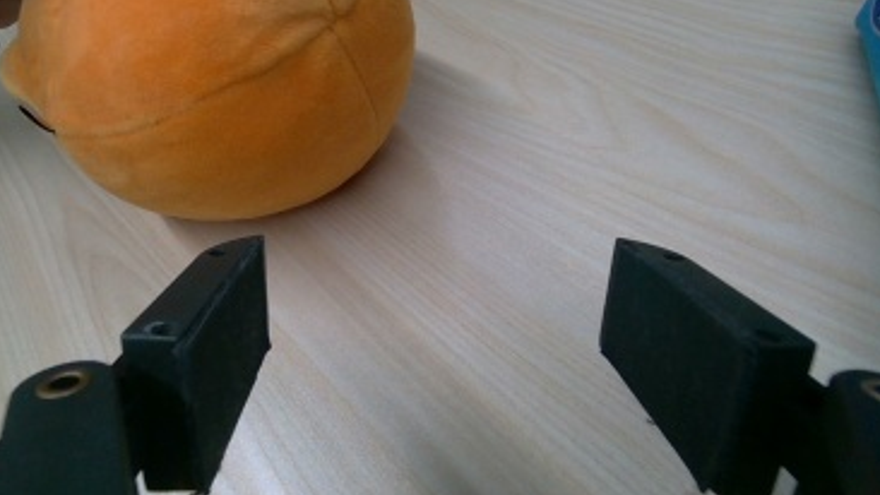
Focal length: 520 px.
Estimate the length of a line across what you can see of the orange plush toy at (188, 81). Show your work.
True span: about 13.3 cm
Edges: (6, 81), (407, 81)
Apparent span = 407 - 6 = 401 px
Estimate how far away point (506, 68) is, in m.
0.223
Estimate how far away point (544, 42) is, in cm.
22.8
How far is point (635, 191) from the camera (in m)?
0.171
